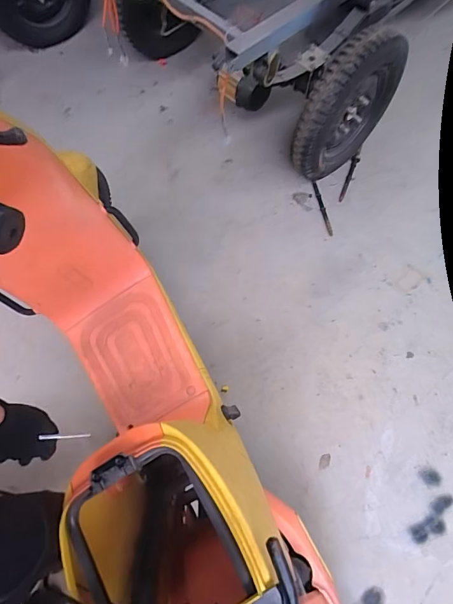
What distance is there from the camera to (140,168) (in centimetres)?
150.8

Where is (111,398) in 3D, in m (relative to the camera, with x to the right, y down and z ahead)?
(-0.289, 0.243, 0.977)

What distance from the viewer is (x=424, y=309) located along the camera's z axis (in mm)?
1269

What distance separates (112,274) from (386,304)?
2.846 ft

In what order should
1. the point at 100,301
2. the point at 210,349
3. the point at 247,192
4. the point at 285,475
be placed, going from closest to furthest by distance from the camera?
the point at 100,301
the point at 285,475
the point at 210,349
the point at 247,192

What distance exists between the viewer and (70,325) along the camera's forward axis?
3.346 feet

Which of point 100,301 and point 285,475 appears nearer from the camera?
point 100,301

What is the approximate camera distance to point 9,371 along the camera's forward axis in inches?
49.22

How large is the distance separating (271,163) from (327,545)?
1230 mm

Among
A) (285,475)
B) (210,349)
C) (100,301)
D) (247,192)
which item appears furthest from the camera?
(247,192)

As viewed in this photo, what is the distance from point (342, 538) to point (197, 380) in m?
0.614

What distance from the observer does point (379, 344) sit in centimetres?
123.3

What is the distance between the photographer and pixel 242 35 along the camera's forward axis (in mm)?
919

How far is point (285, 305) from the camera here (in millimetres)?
1299

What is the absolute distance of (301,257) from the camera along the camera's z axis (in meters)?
1.356

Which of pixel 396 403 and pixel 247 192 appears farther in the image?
pixel 247 192

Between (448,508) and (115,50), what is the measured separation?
5.975ft

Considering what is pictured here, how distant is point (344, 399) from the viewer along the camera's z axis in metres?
1.187

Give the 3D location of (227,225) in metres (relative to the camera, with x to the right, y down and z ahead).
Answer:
(0.003, -0.273, 1.390)

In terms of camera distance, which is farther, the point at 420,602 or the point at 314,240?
the point at 314,240

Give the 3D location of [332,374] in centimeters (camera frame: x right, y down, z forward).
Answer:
(32.9, 22.4, 121.4)

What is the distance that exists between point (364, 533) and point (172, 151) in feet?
4.623

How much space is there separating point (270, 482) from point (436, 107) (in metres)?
1.346
